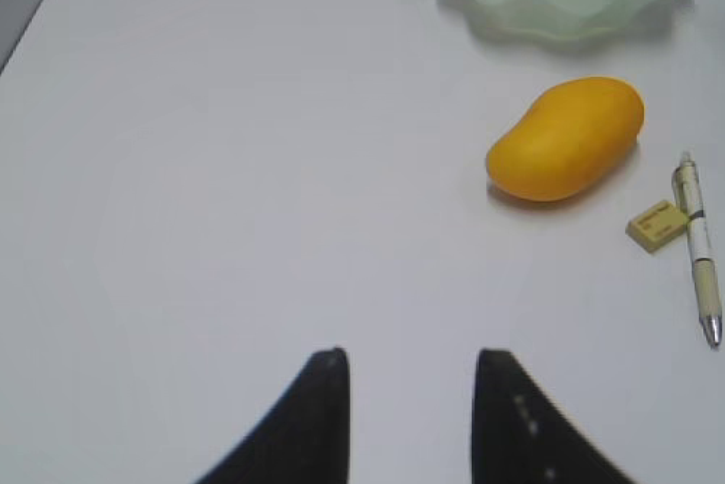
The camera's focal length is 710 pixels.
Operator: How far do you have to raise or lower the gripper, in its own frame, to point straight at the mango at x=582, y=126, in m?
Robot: Go 0.035m down.
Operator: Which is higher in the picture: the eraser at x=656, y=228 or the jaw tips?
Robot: The eraser at x=656, y=228 is higher in the picture.
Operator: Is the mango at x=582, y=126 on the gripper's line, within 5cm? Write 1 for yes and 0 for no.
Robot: 0
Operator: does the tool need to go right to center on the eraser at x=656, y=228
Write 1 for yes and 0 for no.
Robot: 1
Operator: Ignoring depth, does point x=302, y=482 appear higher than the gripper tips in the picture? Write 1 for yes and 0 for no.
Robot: 0.
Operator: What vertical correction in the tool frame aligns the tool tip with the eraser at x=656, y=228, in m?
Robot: It's 0.091m down in the gripper's frame.
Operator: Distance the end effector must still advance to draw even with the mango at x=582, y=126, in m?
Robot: 0.326m more.
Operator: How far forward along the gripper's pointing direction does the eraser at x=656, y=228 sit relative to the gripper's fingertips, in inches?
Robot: Roughly 11.8in.
